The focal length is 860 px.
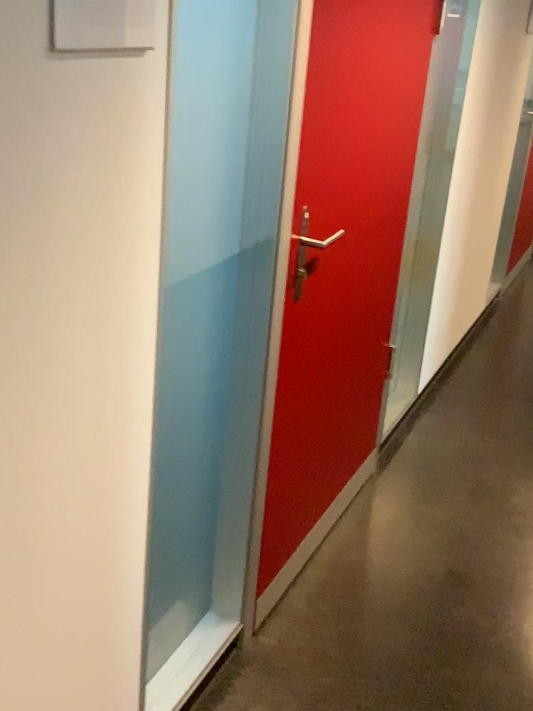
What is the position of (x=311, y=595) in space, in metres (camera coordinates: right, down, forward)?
(0.13, 0.67, 2.47)

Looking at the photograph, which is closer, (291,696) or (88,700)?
(88,700)

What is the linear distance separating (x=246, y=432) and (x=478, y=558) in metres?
1.06

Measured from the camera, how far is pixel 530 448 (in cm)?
335

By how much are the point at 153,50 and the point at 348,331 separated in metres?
1.42

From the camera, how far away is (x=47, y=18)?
3.34 feet

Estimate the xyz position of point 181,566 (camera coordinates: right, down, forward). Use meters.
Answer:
(-0.19, 0.48, 2.02)

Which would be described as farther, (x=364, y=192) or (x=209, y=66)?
(x=364, y=192)

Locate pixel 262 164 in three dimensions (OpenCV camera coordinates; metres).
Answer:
(-0.01, -0.40, 1.80)

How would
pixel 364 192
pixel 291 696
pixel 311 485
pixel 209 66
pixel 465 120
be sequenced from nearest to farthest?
pixel 209 66
pixel 291 696
pixel 364 192
pixel 311 485
pixel 465 120

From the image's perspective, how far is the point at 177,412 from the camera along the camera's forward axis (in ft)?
6.14

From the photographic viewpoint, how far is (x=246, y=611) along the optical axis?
2276 millimetres

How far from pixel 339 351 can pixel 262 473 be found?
530 mm

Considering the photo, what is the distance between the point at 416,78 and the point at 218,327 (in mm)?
1030

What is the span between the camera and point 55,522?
1.34 m

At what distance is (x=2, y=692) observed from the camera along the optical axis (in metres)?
1.32

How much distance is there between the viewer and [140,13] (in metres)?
1.16

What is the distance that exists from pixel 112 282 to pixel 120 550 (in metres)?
0.51

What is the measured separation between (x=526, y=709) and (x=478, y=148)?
2.21m

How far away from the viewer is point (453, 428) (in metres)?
3.45

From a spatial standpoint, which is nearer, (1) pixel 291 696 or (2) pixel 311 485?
(1) pixel 291 696

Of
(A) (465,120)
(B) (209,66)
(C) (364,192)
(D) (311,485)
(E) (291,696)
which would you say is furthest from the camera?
(A) (465,120)

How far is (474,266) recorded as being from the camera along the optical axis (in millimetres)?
4089
